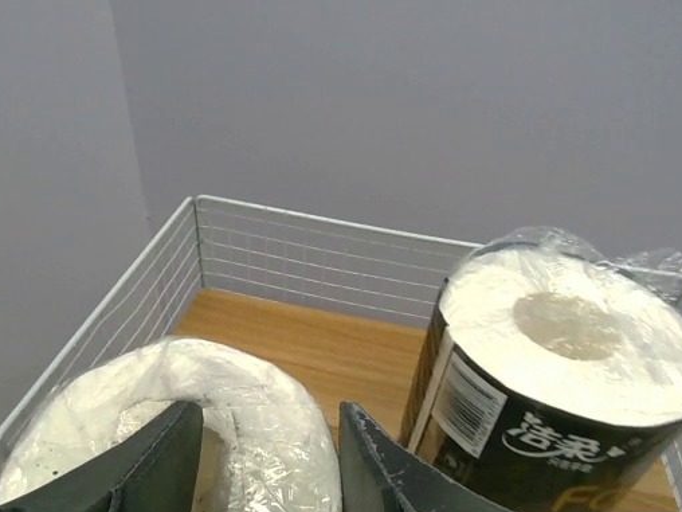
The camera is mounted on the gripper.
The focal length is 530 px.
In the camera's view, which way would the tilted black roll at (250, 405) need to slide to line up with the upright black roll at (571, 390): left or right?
Right

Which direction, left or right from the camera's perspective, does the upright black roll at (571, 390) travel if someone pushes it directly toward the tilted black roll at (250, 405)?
Left

